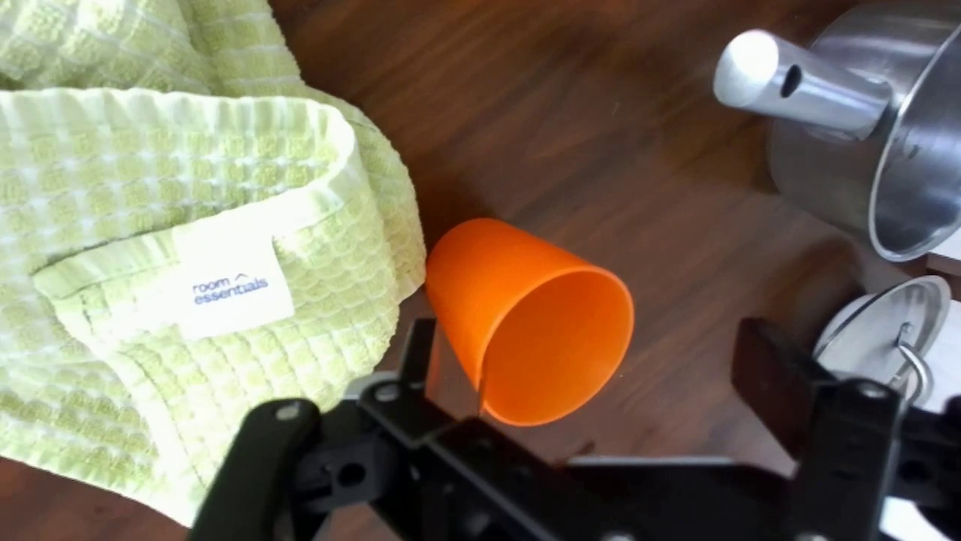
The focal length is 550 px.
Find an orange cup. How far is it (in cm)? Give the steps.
Position in the image: (535, 309)
Opposite edges: (426, 285), (612, 373)
Span in the image = √((612 − 426)² + (373 − 285)²) = 206 px
Actual span ≈ 9.3 cm
Distance from the camera = focal length × actual span ÷ span in the image = 550 × 9.3 ÷ 206 = 24.8 cm
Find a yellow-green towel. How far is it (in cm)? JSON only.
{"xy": [135, 156], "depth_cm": 15.5}
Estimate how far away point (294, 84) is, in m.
0.191
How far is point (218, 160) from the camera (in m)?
0.166
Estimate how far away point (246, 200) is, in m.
0.180
